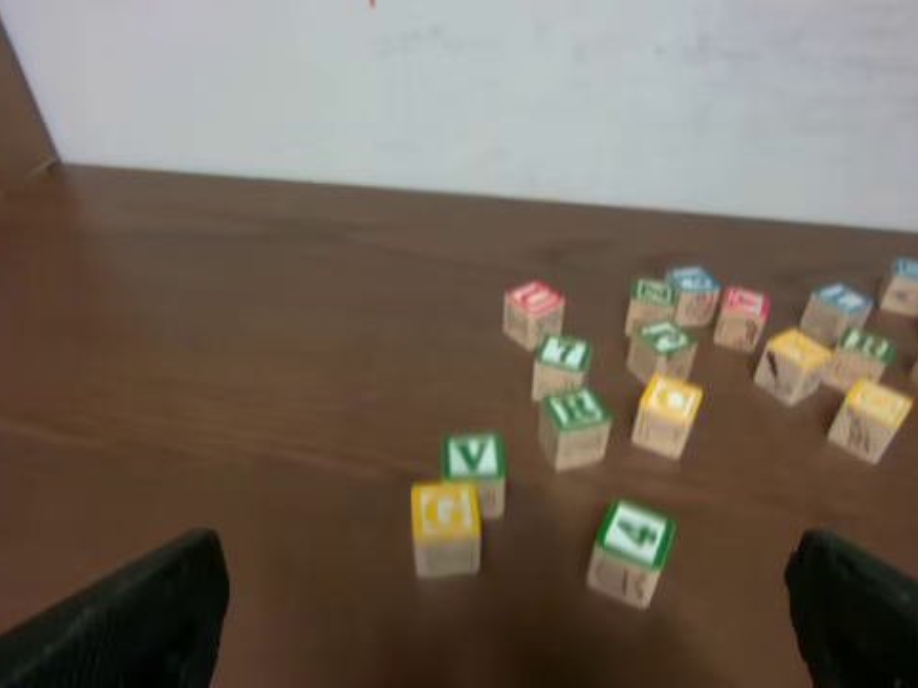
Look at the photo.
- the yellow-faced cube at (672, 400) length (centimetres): 4.2
